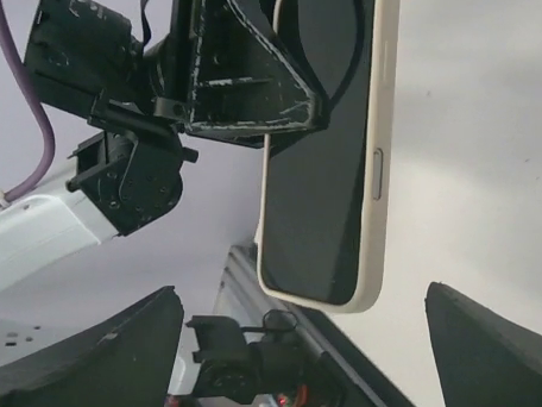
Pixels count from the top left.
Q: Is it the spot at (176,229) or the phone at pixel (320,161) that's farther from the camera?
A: My answer is the spot at (176,229).
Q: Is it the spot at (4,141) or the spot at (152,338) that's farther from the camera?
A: My answer is the spot at (4,141).
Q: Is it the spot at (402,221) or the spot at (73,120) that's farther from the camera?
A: My answer is the spot at (73,120).
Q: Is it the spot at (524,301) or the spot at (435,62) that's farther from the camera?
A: My answer is the spot at (435,62).
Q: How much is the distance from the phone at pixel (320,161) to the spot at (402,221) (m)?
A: They're about 0.288 m apart.
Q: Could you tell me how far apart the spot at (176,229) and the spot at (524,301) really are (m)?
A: Somewhere around 0.594 m.
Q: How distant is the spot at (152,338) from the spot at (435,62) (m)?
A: My estimate is 0.424 m.
